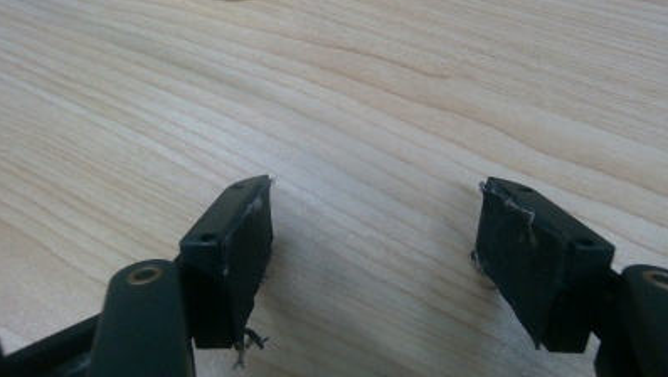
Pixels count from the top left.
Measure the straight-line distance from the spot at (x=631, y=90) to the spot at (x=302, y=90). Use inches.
4.9 inches
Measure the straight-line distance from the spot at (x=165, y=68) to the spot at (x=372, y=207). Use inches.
3.9 inches
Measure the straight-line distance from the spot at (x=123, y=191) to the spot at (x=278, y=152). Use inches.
2.0 inches
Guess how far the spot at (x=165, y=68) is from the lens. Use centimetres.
14.5 centimetres
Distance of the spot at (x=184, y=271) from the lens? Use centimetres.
6.5 centimetres
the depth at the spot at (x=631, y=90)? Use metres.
0.137 metres
